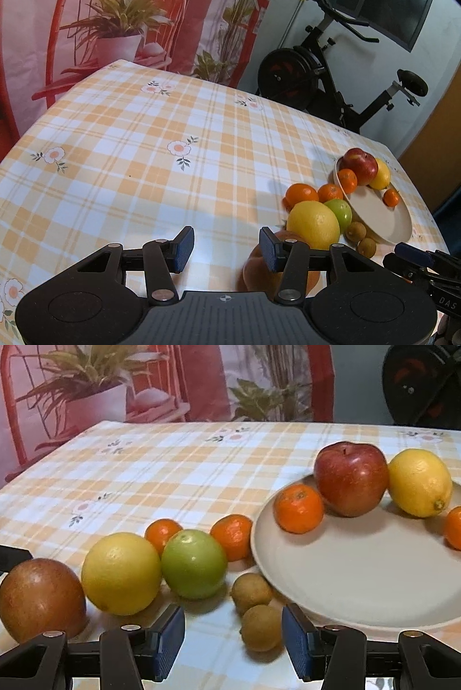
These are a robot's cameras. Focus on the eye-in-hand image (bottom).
which farther the lemon near 419,484 or the red-brown fruit near 42,605 = The lemon
the big yellow citrus near 120,572 compared to the red apple near 349,478, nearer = The big yellow citrus
